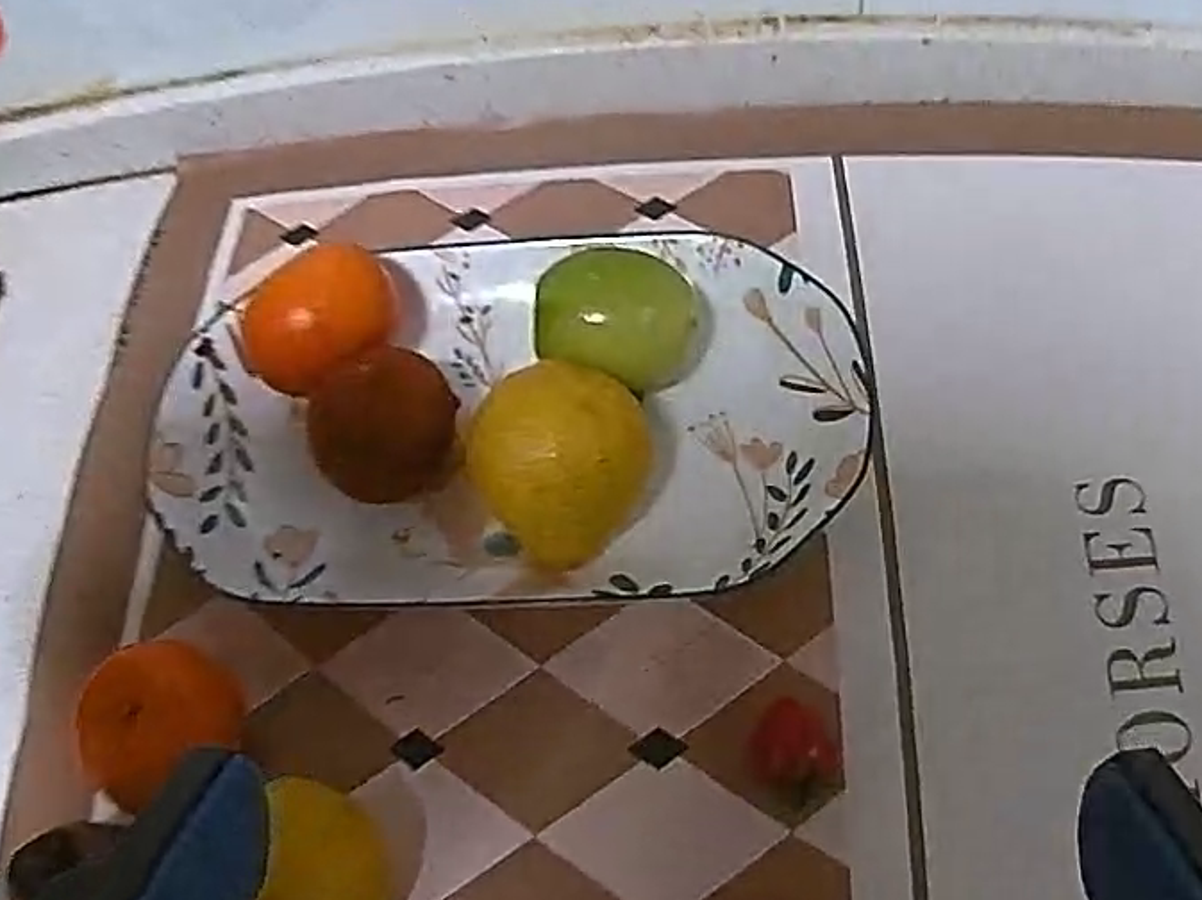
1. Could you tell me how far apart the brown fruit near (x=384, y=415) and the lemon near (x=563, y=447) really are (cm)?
7
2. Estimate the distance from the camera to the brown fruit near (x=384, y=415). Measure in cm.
37
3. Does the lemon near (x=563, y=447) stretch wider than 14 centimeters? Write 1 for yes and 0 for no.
0
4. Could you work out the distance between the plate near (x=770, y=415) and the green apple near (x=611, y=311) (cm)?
7
